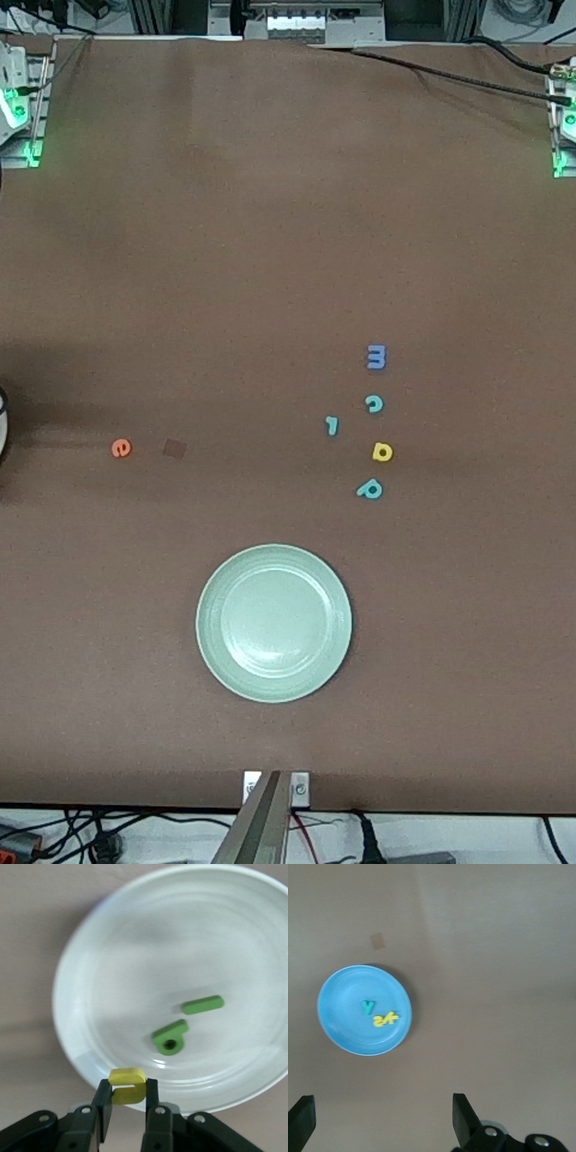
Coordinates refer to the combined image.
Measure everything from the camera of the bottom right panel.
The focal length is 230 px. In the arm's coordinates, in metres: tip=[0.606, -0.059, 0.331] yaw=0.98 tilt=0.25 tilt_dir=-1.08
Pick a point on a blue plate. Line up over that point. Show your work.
Blue plate: at (347, 1028)
Where the gripper would land: (414, 991)
Error right in the picture ≈ -0.147 m
Error up in the picture ≈ -0.086 m
Picture right, in the arm's axes = (cos(yaw), sin(yaw)) = (cos(0.98), sin(0.98)) = (0.557, 0.830)
Picture up, in the arm's axes = (-sin(yaw), cos(yaw)) = (-0.830, 0.557)
Move = error right × picture right + error up × picture up = -0.147 × (0.557, 0.830) + (-0.086) × (-0.830, 0.557) = (-0.010, -0.170) m
New position = tip + move = (0.606, -0.059) + (-0.010, -0.170) = (0.596, -0.229) m
Distance to move = √((-0.010)² + (-0.170)²) = 0.170 m
Lined up before moving (within 0.02 m)? 0.170 ≥ 0.02, so no
